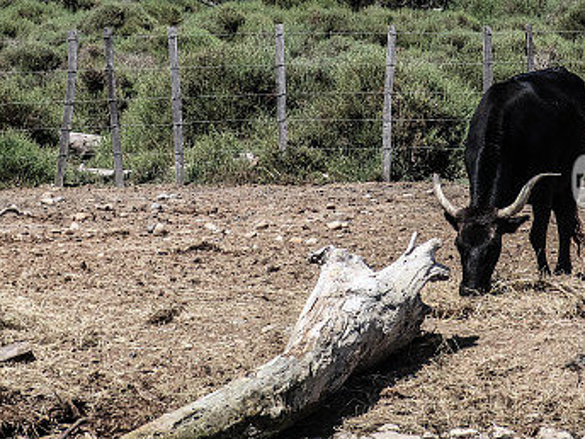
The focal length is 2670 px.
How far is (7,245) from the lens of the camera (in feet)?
78.7

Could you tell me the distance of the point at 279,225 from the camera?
25.4 m

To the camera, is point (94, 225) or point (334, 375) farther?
point (94, 225)

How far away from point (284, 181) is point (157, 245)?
27.0 feet

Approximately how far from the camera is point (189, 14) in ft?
182

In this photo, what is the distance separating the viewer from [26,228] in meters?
25.8

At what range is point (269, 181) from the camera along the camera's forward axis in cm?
3203

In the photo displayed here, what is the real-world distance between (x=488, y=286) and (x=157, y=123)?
16.2m

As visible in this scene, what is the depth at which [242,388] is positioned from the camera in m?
13.7

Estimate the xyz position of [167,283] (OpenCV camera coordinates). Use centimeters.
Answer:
(-98, 50, 2089)

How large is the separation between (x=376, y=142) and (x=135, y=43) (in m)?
14.1

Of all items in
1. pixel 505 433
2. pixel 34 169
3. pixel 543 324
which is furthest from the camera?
pixel 34 169

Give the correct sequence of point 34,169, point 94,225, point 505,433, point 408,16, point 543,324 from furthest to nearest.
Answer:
point 408,16 → point 34,169 → point 94,225 → point 543,324 → point 505,433

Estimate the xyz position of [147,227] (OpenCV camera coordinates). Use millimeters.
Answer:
(-1397, 74, 25602)

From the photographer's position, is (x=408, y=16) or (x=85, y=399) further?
(x=408, y=16)

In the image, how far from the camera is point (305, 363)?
14248 millimetres

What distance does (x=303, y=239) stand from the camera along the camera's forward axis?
23897 millimetres

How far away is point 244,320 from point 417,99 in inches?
579

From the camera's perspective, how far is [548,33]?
4484 cm

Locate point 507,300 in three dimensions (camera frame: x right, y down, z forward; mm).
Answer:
(1512, 567, 18759)

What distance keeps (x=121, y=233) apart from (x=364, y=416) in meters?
10.3

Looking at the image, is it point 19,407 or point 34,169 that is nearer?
point 19,407

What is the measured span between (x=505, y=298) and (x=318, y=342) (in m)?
4.36
